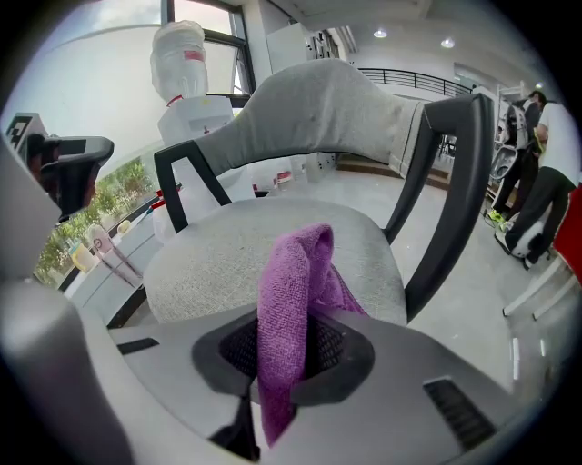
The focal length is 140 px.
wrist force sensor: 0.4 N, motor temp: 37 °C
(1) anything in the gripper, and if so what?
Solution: Yes, it's holding a purple cloth.
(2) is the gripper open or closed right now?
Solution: It looks closed, with the jaws pinched together.
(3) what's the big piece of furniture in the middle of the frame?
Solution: a grey chair with dark armrests
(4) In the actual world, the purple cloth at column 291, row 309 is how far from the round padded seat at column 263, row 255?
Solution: Roughly 5 inches
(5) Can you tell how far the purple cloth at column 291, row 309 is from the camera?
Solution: Roughly 3 inches
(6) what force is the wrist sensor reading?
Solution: The wrist force sensor reads 0.4 N.
